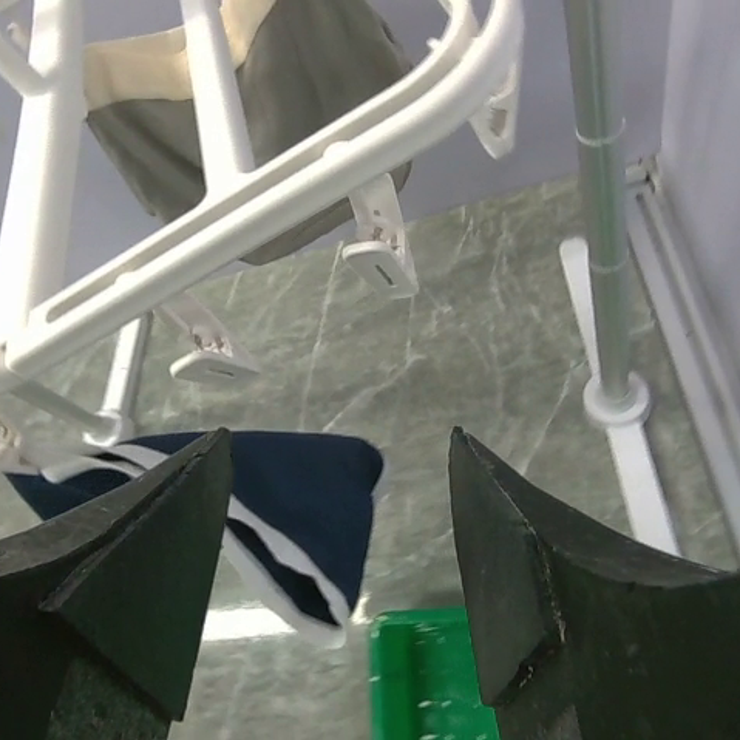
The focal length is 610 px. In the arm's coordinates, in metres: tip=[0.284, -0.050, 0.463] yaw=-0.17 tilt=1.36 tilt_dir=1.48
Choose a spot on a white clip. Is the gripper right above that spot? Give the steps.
White clip: at (380, 255)
Spot straight below the gripper: (543, 611)
Gap right in the image ≈ 0.009 m (as if seen from straight overhead; perspective puts the point's pixel left of the landing spot)
Gap up in the image ≈ 0.062 m
Image right, in the arm's axes = (cos(yaw), sin(yaw)) = (cos(-0.17), sin(-0.17)) = (0.986, -0.169)
Image up, in the arm's axes = (-sin(yaw), cos(yaw)) = (0.169, 0.986)
Move = gap right · image right + gap up · image up = 0.009 · (0.986, -0.169) + 0.062 · (0.169, 0.986) = (0.019, 0.060) m
Target = tip + move = (0.284, -0.050) + (0.019, 0.060) = (0.303, 0.010) m
Distance to move = √(0.019² + 0.060²) = 0.063 m
Lined up (within 0.02 m)? 0.063 ≥ 0.02, so no
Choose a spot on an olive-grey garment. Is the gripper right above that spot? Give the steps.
Olive-grey garment: at (311, 57)
Spot straight below the gripper: (543, 611)
Gap right in the image ≈ -0.084 m
Gap up in the image ≈ 0.355 m
Image right, in the arm's axes = (cos(yaw), sin(yaw)) = (cos(-0.17), sin(-0.17)) = (0.986, -0.169)
Image up, in the arm's axes = (-sin(yaw), cos(yaw)) = (0.169, 0.986)
Move = gap right · image right + gap up · image up = -0.084 · (0.986, -0.169) + 0.355 · (0.169, 0.986) = (-0.023, 0.364) m
Target = tip + move = (0.284, -0.050) + (-0.023, 0.364) = (0.261, 0.314) m
Distance to move = √((-0.023)² + 0.364²) = 0.365 m
Lined up (within 0.02 m)? 0.365 ≥ 0.02, so no
